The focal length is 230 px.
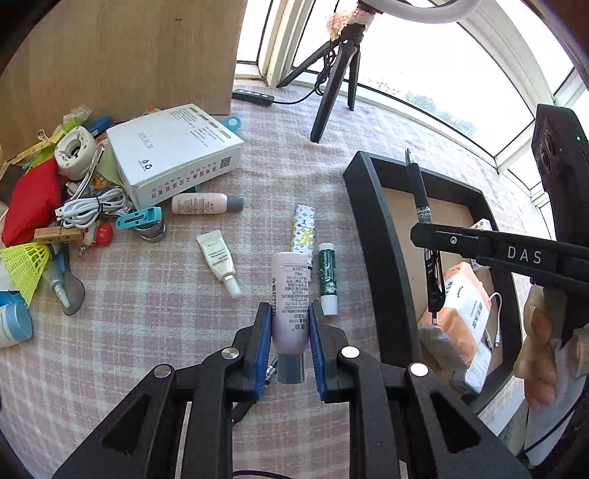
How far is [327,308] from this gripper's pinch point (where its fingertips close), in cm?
8.0

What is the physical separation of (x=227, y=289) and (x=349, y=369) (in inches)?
5.76

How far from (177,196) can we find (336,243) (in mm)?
172

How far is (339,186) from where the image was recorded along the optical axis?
0.912 feet

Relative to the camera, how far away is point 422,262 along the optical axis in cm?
26.7

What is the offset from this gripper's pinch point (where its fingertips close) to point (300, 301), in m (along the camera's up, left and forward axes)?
(0.009, -0.005, -0.018)

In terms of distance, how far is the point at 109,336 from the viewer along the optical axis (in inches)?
5.78

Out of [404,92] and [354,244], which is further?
[404,92]

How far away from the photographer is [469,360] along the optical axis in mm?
171

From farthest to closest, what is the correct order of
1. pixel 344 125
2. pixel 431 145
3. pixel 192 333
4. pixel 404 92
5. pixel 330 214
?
pixel 431 145
pixel 404 92
pixel 344 125
pixel 330 214
pixel 192 333

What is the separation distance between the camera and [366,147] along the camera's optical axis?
1.089 ft

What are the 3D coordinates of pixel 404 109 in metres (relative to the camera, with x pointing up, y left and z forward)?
(0.334, -0.271, 0.415)

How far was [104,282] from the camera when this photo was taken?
0.536 ft

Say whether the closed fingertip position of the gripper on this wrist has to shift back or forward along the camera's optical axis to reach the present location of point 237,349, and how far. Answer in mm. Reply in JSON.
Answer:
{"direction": "back", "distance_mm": 52}

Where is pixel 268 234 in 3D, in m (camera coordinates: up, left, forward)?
(0.015, 0.022, 0.227)

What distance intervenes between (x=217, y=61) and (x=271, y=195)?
0.201m

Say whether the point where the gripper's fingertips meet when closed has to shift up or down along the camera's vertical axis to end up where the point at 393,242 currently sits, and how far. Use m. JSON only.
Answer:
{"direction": "up", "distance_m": 0.042}

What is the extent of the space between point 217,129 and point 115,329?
22.7 centimetres

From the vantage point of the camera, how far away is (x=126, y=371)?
0.141 metres

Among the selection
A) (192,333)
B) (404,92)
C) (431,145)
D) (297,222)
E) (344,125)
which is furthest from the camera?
(431,145)

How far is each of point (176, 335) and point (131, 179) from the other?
138 millimetres

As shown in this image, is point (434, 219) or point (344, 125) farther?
point (344, 125)

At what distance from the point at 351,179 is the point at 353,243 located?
8.2cm

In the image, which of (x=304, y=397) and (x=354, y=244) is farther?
(x=354, y=244)

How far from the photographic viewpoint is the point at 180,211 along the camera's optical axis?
199mm

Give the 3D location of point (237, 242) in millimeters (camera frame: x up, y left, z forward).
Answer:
(7, 52, 215)

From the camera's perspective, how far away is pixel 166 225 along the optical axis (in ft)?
0.663
